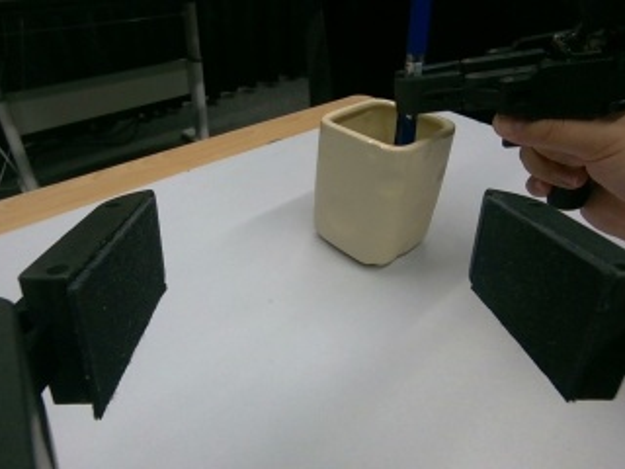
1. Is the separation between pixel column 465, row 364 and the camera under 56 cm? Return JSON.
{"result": true}
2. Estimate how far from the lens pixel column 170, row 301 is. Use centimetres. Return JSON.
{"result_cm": 31.1}
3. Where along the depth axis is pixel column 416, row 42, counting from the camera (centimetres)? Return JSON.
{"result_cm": 27.6}
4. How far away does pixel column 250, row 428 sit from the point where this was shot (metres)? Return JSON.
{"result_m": 0.234}
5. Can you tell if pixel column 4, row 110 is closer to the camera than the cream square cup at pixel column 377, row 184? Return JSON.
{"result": false}
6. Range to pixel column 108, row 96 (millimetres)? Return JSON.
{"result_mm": 1606}
